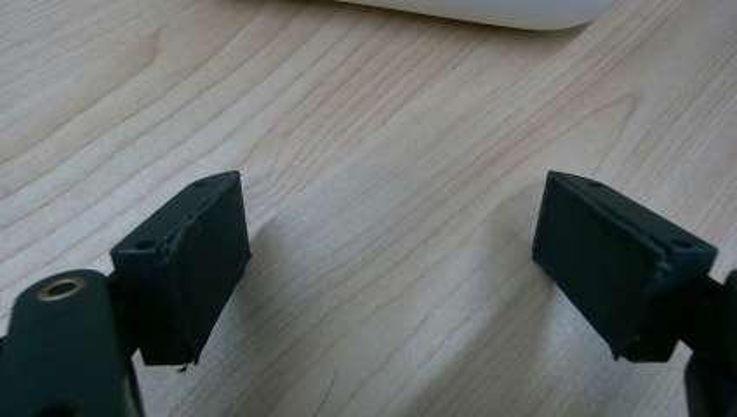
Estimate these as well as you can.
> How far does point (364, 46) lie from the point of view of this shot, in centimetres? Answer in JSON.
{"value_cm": 13.6}
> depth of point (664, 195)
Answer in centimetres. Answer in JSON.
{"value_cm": 11.2}
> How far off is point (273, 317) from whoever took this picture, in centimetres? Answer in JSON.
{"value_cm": 10.0}
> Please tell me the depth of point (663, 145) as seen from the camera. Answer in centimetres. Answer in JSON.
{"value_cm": 11.9}
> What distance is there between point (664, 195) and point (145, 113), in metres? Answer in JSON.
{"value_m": 0.166}
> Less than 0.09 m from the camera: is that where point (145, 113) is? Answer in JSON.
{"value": false}
